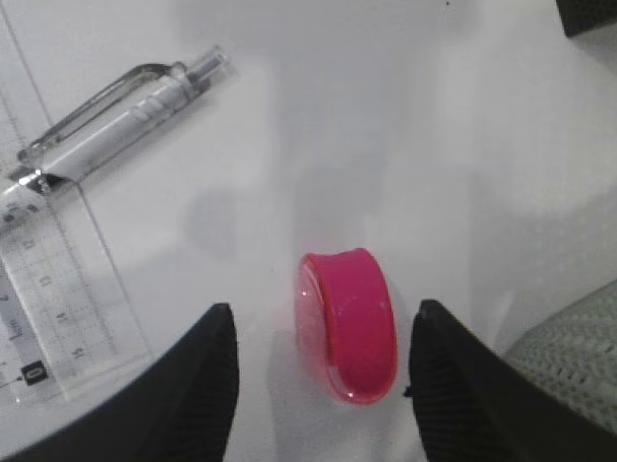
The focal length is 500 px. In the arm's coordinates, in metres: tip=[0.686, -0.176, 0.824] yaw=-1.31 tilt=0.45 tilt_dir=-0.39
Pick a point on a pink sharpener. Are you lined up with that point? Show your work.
Pink sharpener: pixel (344, 312)
Where the gripper would land: (318, 311)
Error right in the picture ≈ 0.006 m
Error up in the picture ≈ -0.001 m
Picture right, in the arm's axes = (cos(yaw), sin(yaw)) = (cos(-1.31), sin(-1.31)) = (0.258, -0.966)
Picture up, in the arm's axes = (-sin(yaw), cos(yaw)) = (0.966, 0.258)
Move = error right × picture right + error up × picture up = 0.006 × (0.258, -0.966) + (-0.001) × (0.966, 0.258) = (0.001, -0.006) m
New position = tip + move = (0.686, -0.176) + (0.001, -0.006) = (0.687, -0.182) m
Distance to move = √(0.001² + (-0.006)²) = 0.006 m
Lined up (within 0.02 m)? 0.006 < 0.02, so yes
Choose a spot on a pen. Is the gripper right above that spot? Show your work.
Pen: pixel (155, 90)
Where the gripper would land: (318, 311)
Error right in the picture ≈ -0.038 m
Error up in the picture ≈ 0.057 m
Picture right, in the arm's axes = (cos(yaw), sin(yaw)) = (cos(-1.31), sin(-1.31)) = (0.258, -0.966)
Picture up, in the arm's axes = (-sin(yaw), cos(yaw)) = (0.966, 0.258)
Move = error right × picture right + error up × picture up = -0.038 × (0.258, -0.966) + 0.057 × (0.966, 0.258) = (0.045, 0.051) m
New position = tip + move = (0.686, -0.176) + (0.045, 0.051) = (0.731, -0.125) m
Distance to move = √(0.045² + 0.051²) = 0.068 m
Lined up (within 0.02 m)? 0.068 ≥ 0.02, so no
